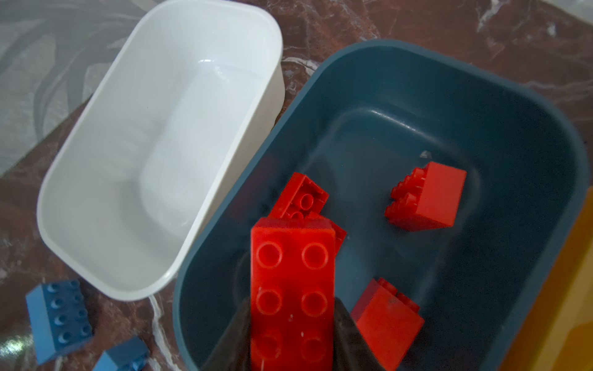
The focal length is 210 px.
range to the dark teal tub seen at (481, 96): 13.7 cm.
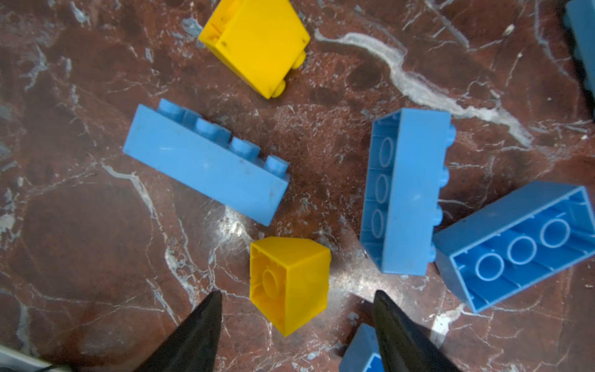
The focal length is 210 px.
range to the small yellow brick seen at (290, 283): 9.1 cm.
